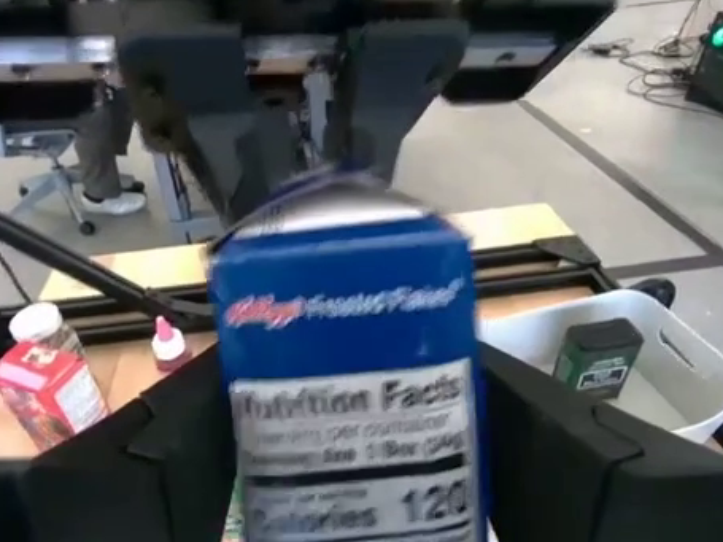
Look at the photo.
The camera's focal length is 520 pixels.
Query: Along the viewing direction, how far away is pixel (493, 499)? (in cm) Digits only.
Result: 8.7
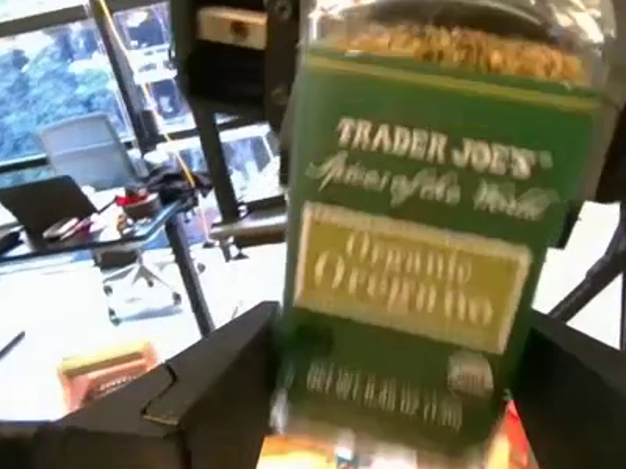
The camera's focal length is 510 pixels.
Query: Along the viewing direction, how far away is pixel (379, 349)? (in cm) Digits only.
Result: 9.1
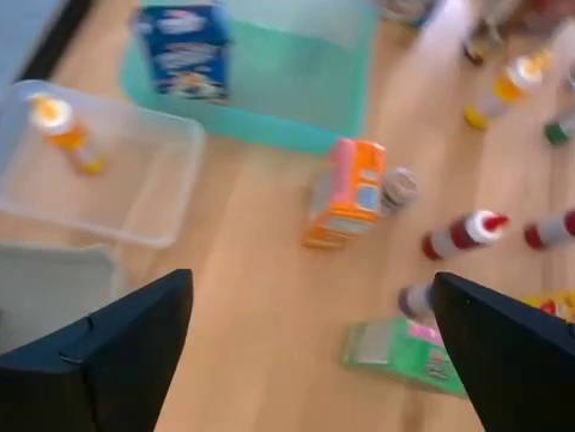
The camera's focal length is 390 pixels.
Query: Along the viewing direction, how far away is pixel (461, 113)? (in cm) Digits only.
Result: 51.4
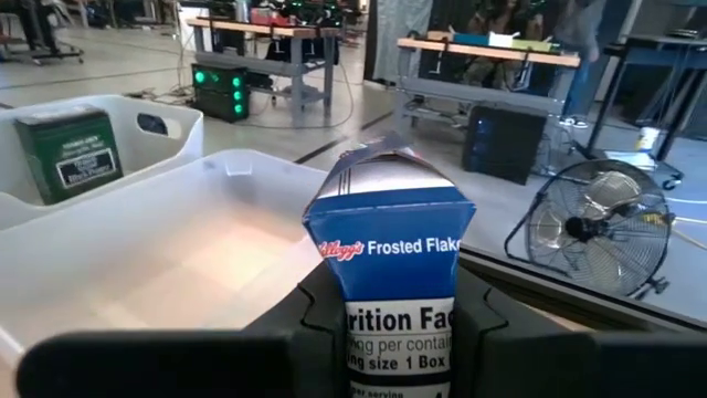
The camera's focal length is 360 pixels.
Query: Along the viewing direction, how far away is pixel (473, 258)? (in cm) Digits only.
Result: 26.4
